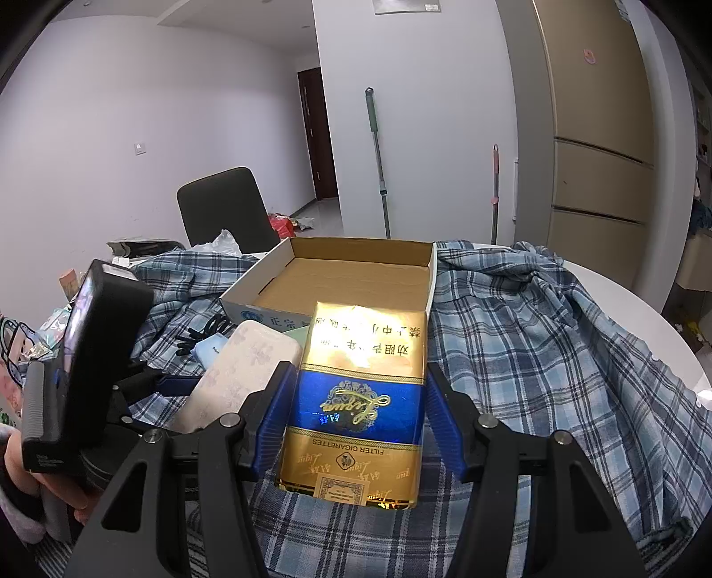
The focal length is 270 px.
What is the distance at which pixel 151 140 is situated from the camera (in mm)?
1276

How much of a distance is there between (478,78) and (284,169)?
9.074ft

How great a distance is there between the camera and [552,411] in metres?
0.17

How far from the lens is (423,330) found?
116 millimetres

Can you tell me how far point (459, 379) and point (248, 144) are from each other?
9.822 feet

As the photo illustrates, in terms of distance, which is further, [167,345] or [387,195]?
[387,195]

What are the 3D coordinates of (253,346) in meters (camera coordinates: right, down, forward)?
(-0.084, 0.041, 0.216)

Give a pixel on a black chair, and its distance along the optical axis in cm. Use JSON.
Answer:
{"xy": [223, 209], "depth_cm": 100.1}

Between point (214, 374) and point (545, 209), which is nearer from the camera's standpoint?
point (214, 374)

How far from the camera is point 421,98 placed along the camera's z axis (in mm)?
1030

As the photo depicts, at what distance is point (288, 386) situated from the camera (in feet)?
0.34

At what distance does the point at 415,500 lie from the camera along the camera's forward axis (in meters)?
0.08

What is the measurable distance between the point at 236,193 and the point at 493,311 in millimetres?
1056

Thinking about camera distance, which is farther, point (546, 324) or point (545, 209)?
point (545, 209)

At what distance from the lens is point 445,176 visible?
3.993ft

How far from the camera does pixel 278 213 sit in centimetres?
313.3

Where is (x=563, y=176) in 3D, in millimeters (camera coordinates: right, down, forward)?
(711, -411, 663)

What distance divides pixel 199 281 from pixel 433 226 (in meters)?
1.24

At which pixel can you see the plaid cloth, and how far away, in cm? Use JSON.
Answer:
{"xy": [556, 356], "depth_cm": 21.2}
